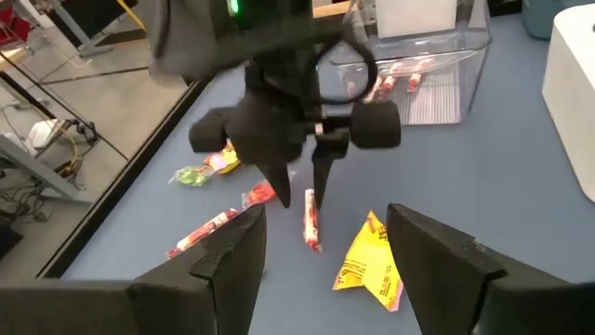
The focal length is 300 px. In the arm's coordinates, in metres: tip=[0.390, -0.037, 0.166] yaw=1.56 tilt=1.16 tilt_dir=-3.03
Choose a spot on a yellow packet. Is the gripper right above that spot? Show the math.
Yellow packet: pixel (368, 271)
Going straight down, the gripper lands: below the image
Gap right in the image ≈ 0.006 m
Gap up in the image ≈ 0.051 m
Image right, in the arm's axes = (cos(yaw), sin(yaw)) = (cos(1.56), sin(1.56)) = (0.011, 1.000)
Image up, in the arm's axes = (-sin(yaw), cos(yaw)) = (-1.000, 0.011)
Move = gap right * image right + gap up * image up = 0.006 * (0.011, 1.000) + 0.051 * (-1.000, 0.011) = (-0.051, 0.007) m
New position = tip + move = (0.390, -0.037) + (-0.051, 0.007) = (0.339, -0.030) m
Distance to move = sqrt((-0.051)^2 + 0.007^2) = 0.051 m
Lined up (within 0.02 m)? 0.051 >= 0.02, so no
